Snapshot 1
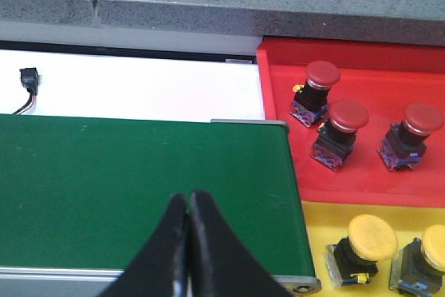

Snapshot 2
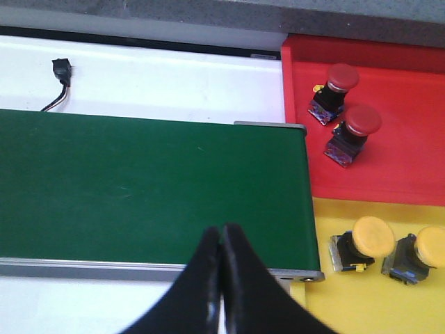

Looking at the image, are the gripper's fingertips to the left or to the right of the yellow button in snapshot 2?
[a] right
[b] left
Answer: b
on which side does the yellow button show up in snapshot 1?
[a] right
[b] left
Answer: a
